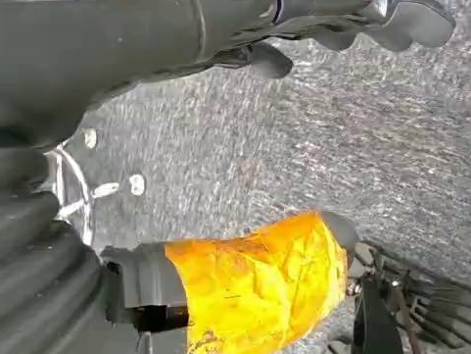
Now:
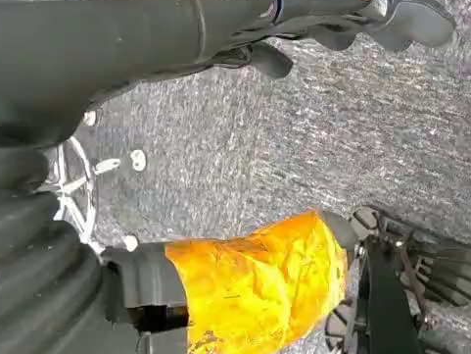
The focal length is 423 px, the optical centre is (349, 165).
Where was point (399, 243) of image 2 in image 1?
[395, 283]
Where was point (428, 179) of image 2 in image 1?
[426, 218]
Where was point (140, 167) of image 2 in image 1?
[138, 191]
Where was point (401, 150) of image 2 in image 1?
[400, 188]
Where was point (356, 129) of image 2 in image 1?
[355, 165]
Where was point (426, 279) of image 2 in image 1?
[422, 320]
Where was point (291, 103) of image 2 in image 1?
[291, 136]
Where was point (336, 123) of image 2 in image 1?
[335, 157]
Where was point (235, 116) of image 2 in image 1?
[235, 145]
